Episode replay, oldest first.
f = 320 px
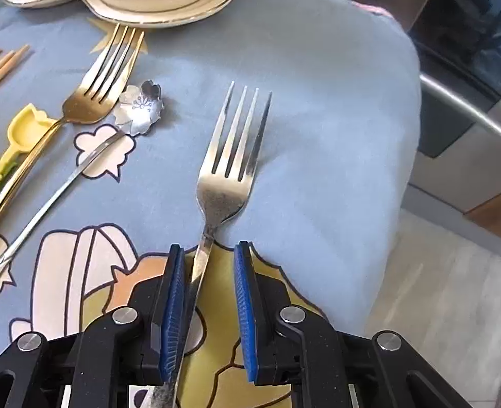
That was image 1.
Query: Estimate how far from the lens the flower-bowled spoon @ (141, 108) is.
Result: Along the camera's viewing axis, the flower-bowled spoon @ (141, 108) is 14.4 centimetres out.
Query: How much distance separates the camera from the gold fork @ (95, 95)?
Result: The estimated depth of the gold fork @ (95, 95) from the camera is 14.7 centimetres.
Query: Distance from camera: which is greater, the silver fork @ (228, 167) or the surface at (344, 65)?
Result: Between the silver fork @ (228, 167) and the surface at (344, 65), the greater distance from the camera belongs to the surface at (344, 65).
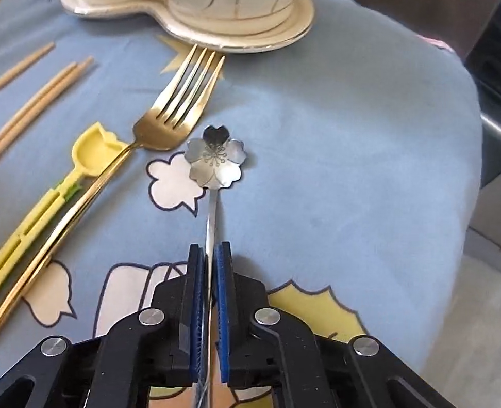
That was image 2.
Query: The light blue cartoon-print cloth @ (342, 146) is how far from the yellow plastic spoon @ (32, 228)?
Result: As the crow flies, the yellow plastic spoon @ (32, 228) to the light blue cartoon-print cloth @ (342, 146) is 15.5 centimetres.
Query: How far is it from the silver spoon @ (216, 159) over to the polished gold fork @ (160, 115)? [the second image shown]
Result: Between the silver spoon @ (216, 159) and the polished gold fork @ (160, 115), the distance is 3.9 centimetres.
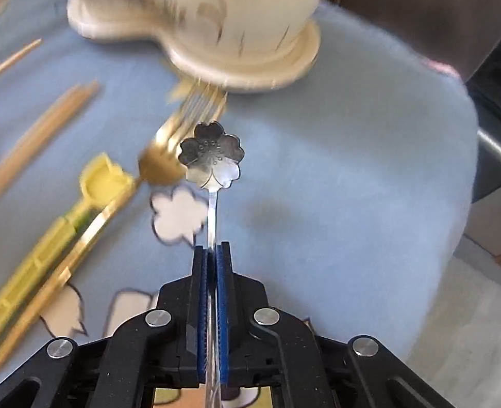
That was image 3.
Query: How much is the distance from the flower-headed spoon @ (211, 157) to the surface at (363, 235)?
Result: The distance from the flower-headed spoon @ (211, 157) to the surface at (363, 235) is 9.0 centimetres.
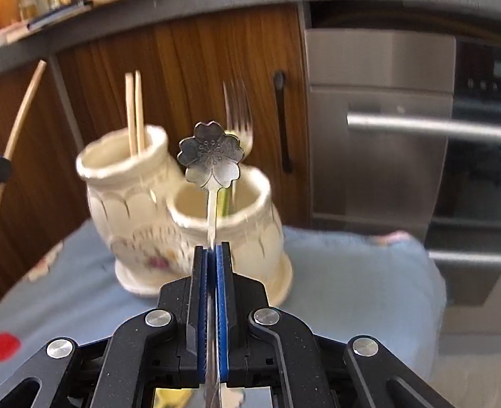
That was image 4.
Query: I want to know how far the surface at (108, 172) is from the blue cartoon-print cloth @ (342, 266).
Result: Going straight from the surface at (108, 172) to the blue cartoon-print cloth @ (342, 266) covers 23.7 centimetres.
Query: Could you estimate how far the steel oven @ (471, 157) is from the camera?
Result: The camera sees the steel oven @ (471, 157) at a depth of 37.2 centimetres.
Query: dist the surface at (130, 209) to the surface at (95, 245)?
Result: Measured point to point, the surface at (130, 209) and the surface at (95, 245) are 17.2 centimetres apart.
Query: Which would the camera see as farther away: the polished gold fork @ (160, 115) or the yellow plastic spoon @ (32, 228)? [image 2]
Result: Depth comparison of the polished gold fork @ (160, 115) and the yellow plastic spoon @ (32, 228): the farther is the polished gold fork.
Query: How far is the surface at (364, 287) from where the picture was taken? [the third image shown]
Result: The depth of the surface at (364, 287) is 15.3 centimetres.
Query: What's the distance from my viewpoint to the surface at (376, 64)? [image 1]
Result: The camera sees the surface at (376, 64) at a depth of 18.8 centimetres.
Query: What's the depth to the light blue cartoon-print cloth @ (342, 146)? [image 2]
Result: The range from the camera to the light blue cartoon-print cloth @ (342, 146) is 15.7 centimetres.
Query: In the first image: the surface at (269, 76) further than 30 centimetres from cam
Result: Nope
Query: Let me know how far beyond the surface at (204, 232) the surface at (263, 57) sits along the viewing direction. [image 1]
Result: The difference in camera distance, the surface at (263, 57) minus the surface at (204, 232), is 3.9 centimetres.
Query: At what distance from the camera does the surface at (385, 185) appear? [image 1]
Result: Along the camera's viewing axis, the surface at (385, 185) is 15.7 centimetres out.
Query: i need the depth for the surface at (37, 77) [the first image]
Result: The depth at the surface at (37, 77) is 14.4 centimetres.
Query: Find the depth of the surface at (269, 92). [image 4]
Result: The picture puts the surface at (269, 92) at a depth of 42.0 centimetres.
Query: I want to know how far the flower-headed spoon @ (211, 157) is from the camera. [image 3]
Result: The distance between the lens and the flower-headed spoon @ (211, 157) is 12.9 centimetres.
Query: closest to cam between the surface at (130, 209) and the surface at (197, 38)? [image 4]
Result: Of the two, the surface at (130, 209) and the surface at (197, 38), the one nearest the camera is the surface at (130, 209).
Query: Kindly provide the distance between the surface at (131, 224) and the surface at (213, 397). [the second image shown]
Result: A straight line from the surface at (131, 224) to the surface at (213, 397) would be 8.1 centimetres long.
